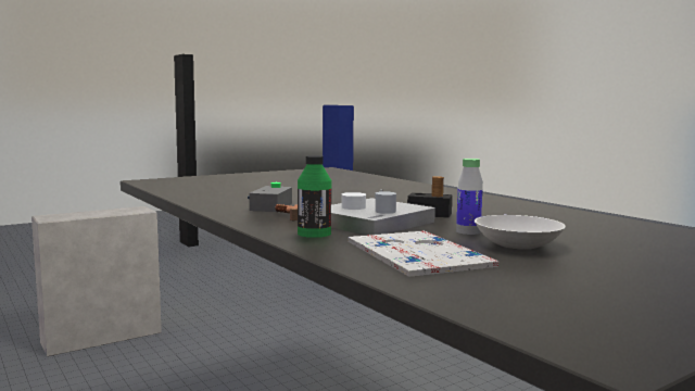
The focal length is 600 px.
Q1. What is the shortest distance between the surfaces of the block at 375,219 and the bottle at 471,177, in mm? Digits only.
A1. 71

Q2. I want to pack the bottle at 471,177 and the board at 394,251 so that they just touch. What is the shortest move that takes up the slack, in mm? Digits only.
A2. 69

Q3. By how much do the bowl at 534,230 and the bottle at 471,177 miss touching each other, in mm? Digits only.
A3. 19

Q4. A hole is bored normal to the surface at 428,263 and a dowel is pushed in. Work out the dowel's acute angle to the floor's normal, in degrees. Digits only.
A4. 1

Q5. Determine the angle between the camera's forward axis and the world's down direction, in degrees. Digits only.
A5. 81

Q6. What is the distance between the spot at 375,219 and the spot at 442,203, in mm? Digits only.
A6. 230

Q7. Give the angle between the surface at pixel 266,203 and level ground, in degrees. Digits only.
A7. 90

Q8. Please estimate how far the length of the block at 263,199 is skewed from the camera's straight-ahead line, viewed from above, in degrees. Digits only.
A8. 11

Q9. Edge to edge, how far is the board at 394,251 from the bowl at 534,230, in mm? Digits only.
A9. 51

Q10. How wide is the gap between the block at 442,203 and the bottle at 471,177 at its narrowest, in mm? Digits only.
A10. 110

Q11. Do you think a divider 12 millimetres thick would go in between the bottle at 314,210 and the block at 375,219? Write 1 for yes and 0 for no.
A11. 1

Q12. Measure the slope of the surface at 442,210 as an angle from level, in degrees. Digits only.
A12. 90

